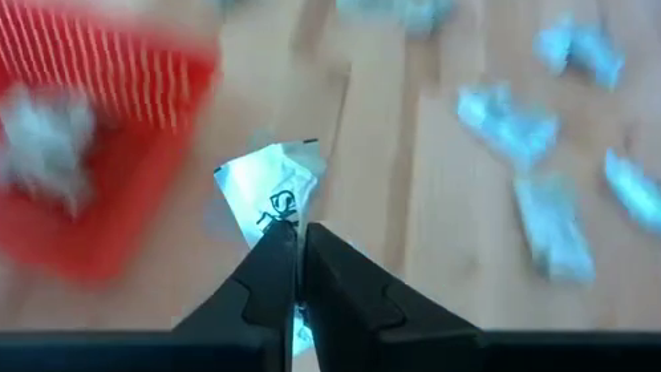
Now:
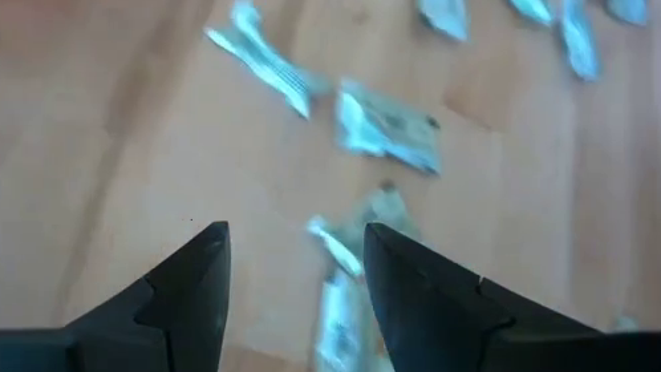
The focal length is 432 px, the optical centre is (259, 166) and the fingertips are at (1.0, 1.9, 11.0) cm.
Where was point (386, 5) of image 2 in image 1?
[494, 249]
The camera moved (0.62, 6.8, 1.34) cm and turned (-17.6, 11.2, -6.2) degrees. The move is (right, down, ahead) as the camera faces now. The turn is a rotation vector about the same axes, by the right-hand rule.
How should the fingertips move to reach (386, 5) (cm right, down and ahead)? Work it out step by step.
In image 1: (494, 249)
Lens distortion: small
Without the rotation = (494, 249) rotated by (17.6, -11.2, 6.2) degrees = (388, 132)
Parallax in y = 132 - 5 = 127 px
Pixels from centre = 132 - 166 = -34 px
Depth = (focal length * move down - pixels from centre * move ahead) / parallax = (432 * 6.8 - (-34) * 1.34) / 127 = (2937.6 - (-45.56)) / 127 = 2983.16 / 127 = 23.5 cm
Right of the camera = (x - centre x) * depth / focal length = (386 - 259) * 23.5 / 432 = 6.9 cm
Down from the camera = (y - centre y) * depth / focal length = (5 - 166) * 23.5 / 432 = -8.8 cm
Offset = (right, down, depth) - fingertips = (6.9, -8.8, 23.5) - (1.0, 1.9, 11.0) = (5.9, -10.7, 12.5) cm
Is that point where the fingertips would close? no
